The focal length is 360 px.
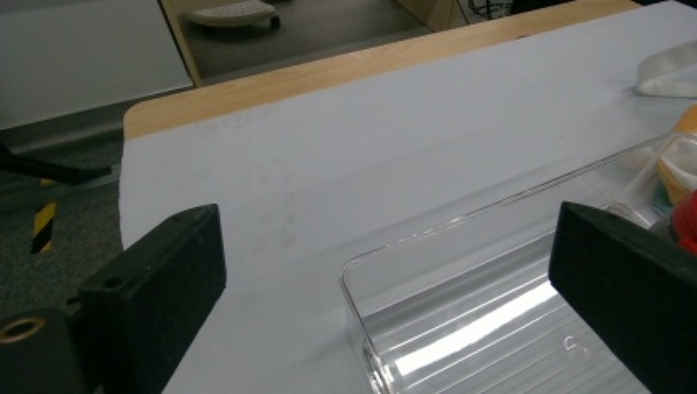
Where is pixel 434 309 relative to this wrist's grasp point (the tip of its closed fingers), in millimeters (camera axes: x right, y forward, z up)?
(48, 128, -69)

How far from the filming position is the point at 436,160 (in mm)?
334

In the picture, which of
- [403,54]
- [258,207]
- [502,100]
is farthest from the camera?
[403,54]

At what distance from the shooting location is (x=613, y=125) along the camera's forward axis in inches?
14.24

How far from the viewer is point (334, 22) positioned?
1.818 m

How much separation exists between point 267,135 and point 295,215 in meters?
0.108

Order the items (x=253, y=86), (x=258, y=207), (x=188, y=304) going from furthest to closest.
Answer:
(x=253, y=86)
(x=258, y=207)
(x=188, y=304)

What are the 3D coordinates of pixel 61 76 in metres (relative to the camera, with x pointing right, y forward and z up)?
(-0.948, 1.167, 0.398)

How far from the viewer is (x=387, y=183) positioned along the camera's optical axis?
317 mm

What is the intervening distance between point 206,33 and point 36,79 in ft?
2.659

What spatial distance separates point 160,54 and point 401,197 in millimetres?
1273

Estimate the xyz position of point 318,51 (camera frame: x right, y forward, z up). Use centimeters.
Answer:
(-14.3, 163.4, 66.7)

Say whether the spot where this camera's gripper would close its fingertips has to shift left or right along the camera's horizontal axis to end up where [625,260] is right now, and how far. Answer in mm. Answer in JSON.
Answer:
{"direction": "right", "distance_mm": 47}

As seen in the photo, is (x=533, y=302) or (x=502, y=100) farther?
(x=502, y=100)

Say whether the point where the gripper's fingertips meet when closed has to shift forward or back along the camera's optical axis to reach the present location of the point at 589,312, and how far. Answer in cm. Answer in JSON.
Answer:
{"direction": "back", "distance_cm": 3.0}

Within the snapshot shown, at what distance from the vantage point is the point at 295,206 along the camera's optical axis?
0.301 meters

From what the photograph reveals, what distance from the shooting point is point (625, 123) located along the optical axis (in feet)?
1.190

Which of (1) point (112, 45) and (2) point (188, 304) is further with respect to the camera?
(1) point (112, 45)

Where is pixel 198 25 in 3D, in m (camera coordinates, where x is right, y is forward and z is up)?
(-0.774, 1.816, 0.880)

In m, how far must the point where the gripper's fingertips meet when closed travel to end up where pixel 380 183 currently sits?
0.205

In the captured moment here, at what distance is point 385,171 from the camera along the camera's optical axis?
326 millimetres

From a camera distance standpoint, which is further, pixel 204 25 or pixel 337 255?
pixel 204 25

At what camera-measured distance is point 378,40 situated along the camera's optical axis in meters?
1.693

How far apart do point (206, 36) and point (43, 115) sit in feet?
2.637

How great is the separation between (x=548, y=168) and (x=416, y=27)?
1673 mm

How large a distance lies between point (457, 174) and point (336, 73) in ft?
0.754

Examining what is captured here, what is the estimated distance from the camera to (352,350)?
22.6 cm
